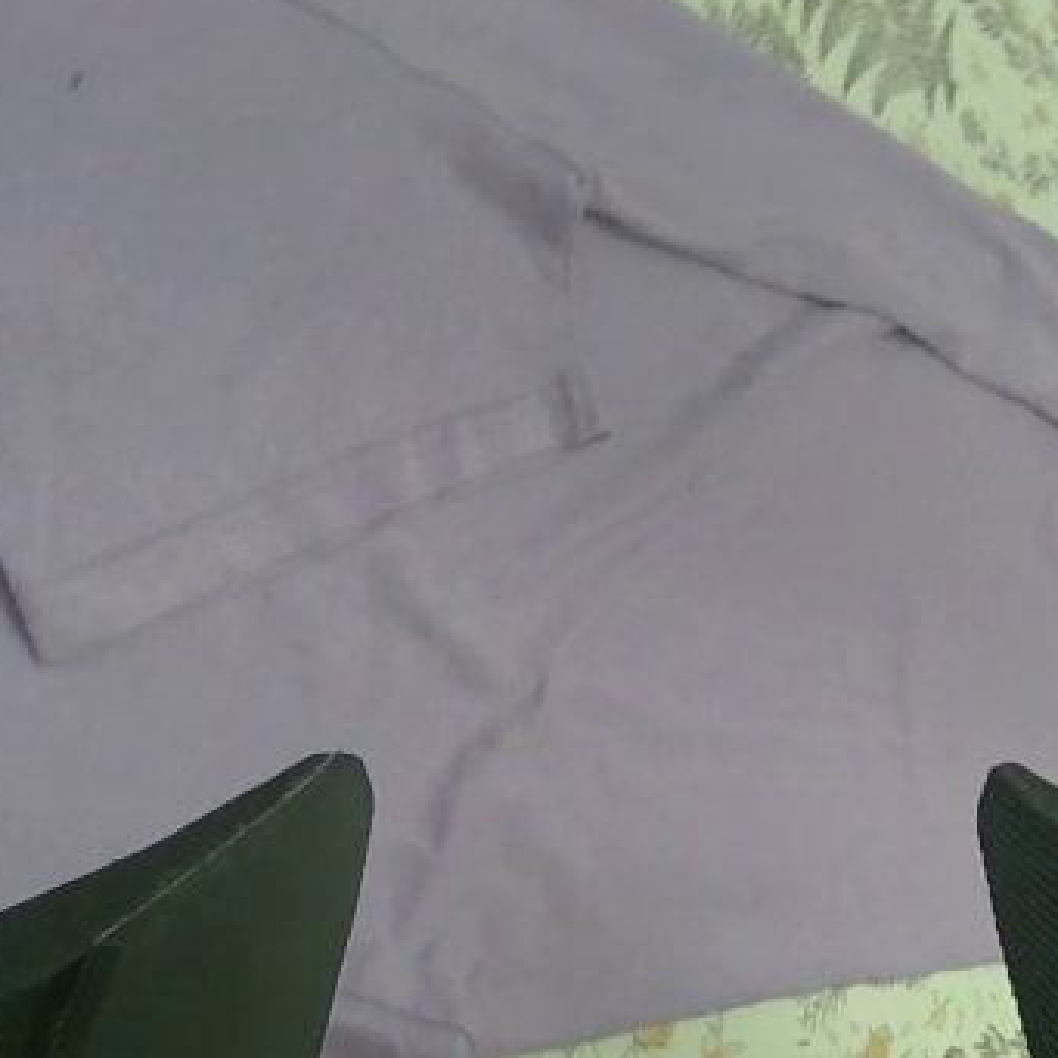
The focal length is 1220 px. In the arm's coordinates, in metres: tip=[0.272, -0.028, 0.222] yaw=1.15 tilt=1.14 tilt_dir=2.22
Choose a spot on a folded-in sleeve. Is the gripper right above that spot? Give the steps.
Folded-in sleeve: pixel (708, 150)
Spot straight below the gripper: (51, 735)
Error right in the picture: about 0.223 m
Error up in the picture: about 0.212 m
Picture right, in the arm's axes = (cos(yaw), sin(yaw)) = (cos(1.15), sin(1.15)) = (0.408, 0.913)
Picture up, in the arm's axes = (-sin(yaw), cos(yaw)) = (-0.913, 0.408)
Move = error right * picture right + error up * picture up = 0.223 * (0.408, 0.913) + 0.212 * (-0.913, 0.408) = (-0.103, 0.290) m
Goal = tip + move = (0.272, -0.028) + (-0.103, 0.290) = (0.169, 0.262) m
Distance to move = sqrt((-0.103)^2 + 0.290^2) = 0.308 m
Lined up (within 0.02 m)? 0.308 >= 0.02, so no
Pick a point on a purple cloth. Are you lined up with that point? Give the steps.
Purple cloth: pixel (268, 228)
Spot straight below the gripper: (51, 735)
Error right in the picture: about 0.050 m
Error up in the picture: about 0.138 m
Picture right, in the arm's axes = (cos(yaw), sin(yaw)) = (cos(1.15), sin(1.15)) = (0.408, 0.913)
Picture up, in the arm's axes = (-sin(yaw), cos(yaw)) = (-0.913, 0.408)
Move = error right * picture right + error up * picture up = 0.050 * (0.408, 0.913) + 0.138 * (-0.913, 0.408) = (-0.106, 0.102) m
Goal = tip + move = (0.272, -0.028) + (-0.106, 0.102) = (0.166, 0.074) m
Distance to move = sqrt((-0.106)^2 + 0.102^2) = 0.147 m
Lined up (within 0.02 m)? 0.147 >= 0.02, so no
